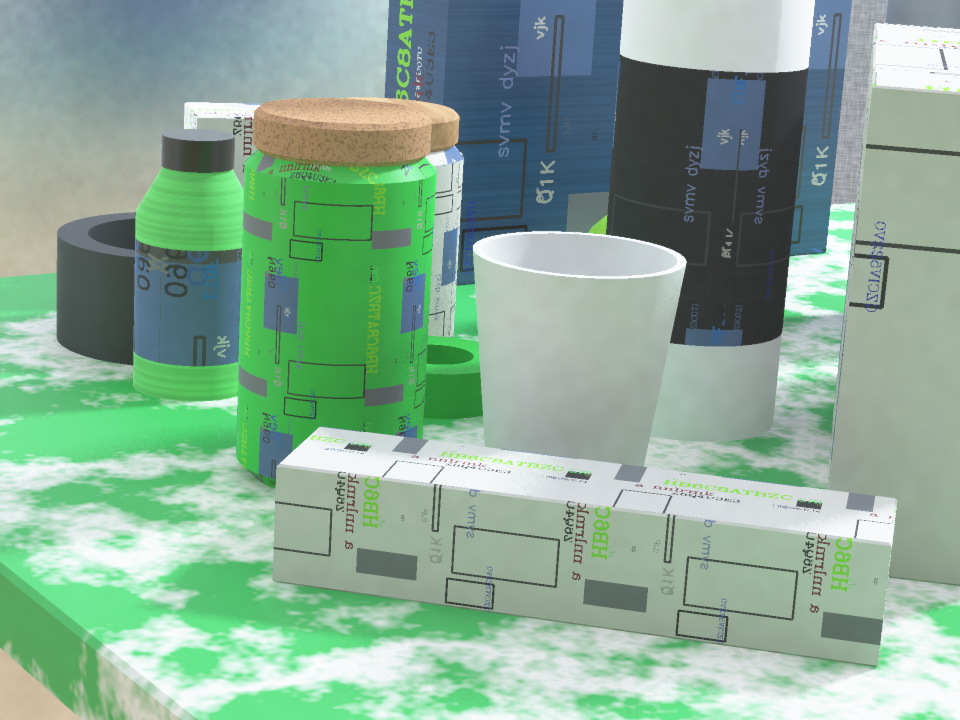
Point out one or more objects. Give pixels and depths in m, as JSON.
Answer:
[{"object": "box", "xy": [587, 543], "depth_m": 0.650}, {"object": "bottle", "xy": [189, 271], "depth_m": 0.853}]

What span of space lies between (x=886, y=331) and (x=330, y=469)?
18.8 cm

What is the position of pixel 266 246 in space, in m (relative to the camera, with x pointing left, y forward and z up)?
(0.075, 0.741, 0.040)

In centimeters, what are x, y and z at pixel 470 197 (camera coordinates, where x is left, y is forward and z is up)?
(0.5, 108.7, 8.4)

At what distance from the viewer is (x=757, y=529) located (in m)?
0.636

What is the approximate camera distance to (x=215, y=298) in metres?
0.859

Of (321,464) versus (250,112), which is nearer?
(321,464)

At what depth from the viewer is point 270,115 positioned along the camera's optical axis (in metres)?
0.736

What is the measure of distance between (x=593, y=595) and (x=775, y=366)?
24.3 centimetres

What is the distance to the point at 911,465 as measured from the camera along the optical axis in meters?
0.703

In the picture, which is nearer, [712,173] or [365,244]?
[365,244]

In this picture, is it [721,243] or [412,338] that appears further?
[721,243]

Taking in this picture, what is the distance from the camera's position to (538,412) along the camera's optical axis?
0.722 metres

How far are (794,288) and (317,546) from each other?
0.526m

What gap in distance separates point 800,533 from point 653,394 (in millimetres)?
115

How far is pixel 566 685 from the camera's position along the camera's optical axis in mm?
613

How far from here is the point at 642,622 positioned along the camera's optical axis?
2.139 feet

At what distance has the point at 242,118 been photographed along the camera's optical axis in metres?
1.006
